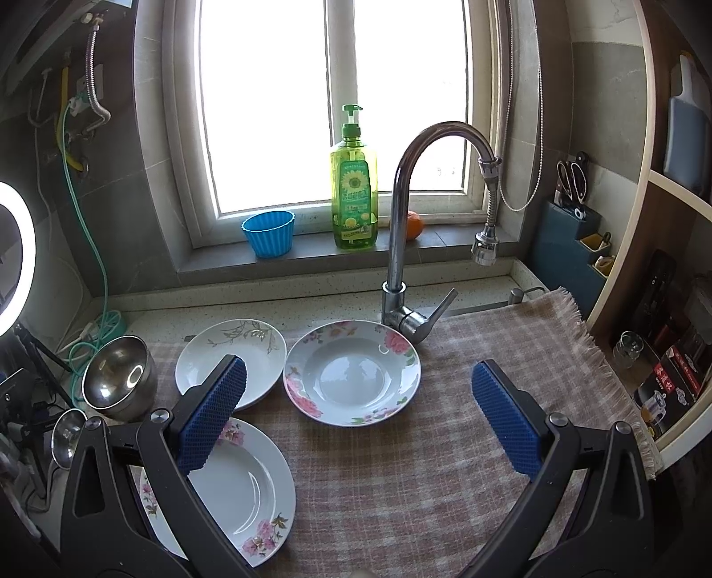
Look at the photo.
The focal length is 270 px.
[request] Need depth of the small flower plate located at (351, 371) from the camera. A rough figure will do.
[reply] 37 centimeters
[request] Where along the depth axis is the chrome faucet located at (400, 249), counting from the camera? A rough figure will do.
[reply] 37 centimeters
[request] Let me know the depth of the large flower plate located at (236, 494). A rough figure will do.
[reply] 21 centimeters
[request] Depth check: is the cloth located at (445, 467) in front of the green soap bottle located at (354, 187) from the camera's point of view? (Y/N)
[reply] Y
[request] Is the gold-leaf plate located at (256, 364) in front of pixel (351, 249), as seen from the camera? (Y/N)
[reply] Y
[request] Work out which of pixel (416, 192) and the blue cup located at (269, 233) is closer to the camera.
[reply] the blue cup located at (269, 233)
